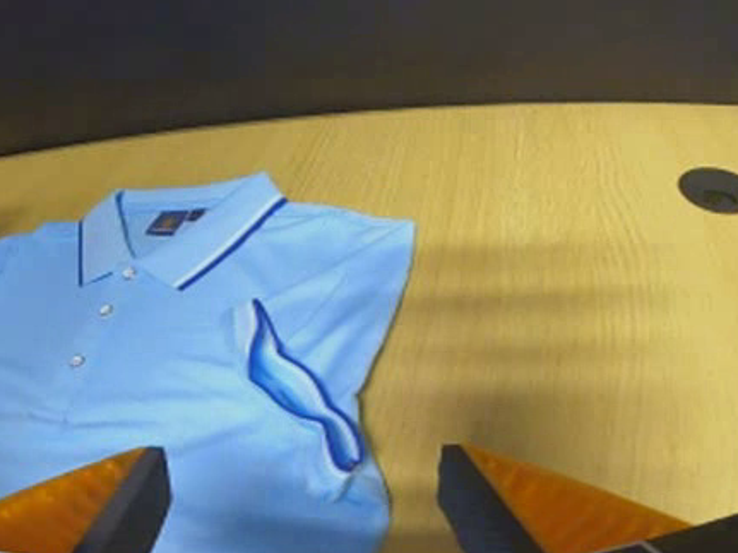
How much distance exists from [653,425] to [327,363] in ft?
0.591

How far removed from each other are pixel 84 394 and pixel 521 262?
283 millimetres

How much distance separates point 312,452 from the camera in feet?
0.788

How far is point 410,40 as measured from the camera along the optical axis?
373 millimetres

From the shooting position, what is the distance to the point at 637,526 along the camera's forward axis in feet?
0.293

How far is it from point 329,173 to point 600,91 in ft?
0.857

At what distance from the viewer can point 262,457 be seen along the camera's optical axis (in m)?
0.239

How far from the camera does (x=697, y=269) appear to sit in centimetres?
28.1

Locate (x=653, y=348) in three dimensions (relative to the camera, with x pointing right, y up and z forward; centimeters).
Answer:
(16.1, -4.5, 25.2)

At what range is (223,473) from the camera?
23.5 cm

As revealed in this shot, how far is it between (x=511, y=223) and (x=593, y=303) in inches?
3.40

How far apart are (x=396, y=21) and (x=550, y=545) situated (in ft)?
1.277

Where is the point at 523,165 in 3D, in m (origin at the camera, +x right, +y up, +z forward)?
(0.119, 0.094, 0.374)

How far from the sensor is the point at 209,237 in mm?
352

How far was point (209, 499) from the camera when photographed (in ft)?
0.735

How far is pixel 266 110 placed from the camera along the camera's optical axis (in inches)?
18.27

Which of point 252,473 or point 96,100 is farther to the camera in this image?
point 96,100

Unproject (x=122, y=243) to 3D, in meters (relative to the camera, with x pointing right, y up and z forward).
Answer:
(-0.188, 0.028, 0.366)

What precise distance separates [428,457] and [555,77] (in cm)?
36.0

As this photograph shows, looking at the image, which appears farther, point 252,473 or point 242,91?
point 242,91
